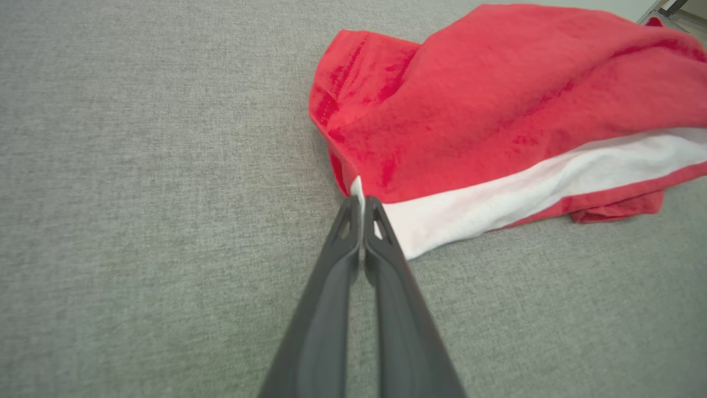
Input: how far away is the spot at pixel [269, 134] from the spot at pixel [506, 228]
Measure in meters. Digits only.
Output: 0.128
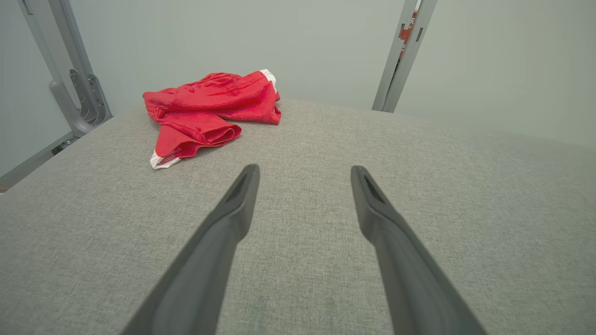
Input: how far away is the spot at pixel [355, 61] from the spot at pixel [172, 184]
Measure in meters. Digits only.
Output: 0.614
